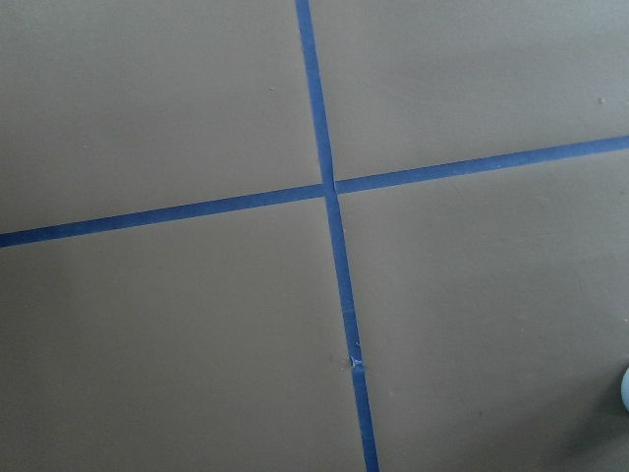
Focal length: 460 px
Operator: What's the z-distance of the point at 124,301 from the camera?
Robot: Roughly 13.1 inches
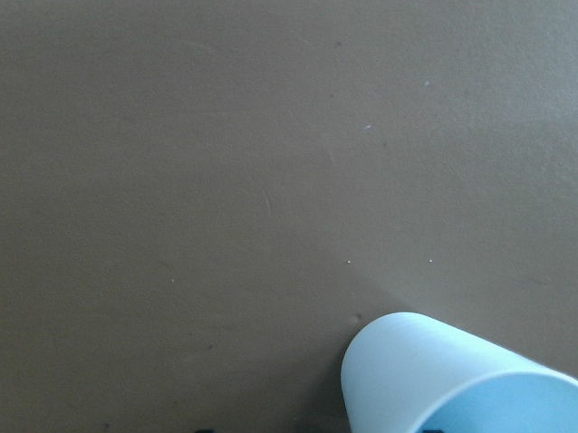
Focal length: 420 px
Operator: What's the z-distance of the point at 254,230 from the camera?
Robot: Roughly 7.3 inches
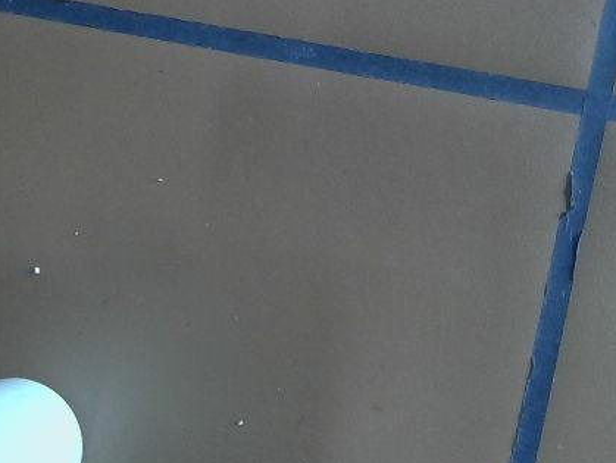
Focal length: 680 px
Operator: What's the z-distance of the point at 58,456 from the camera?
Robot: Roughly 10.4 inches
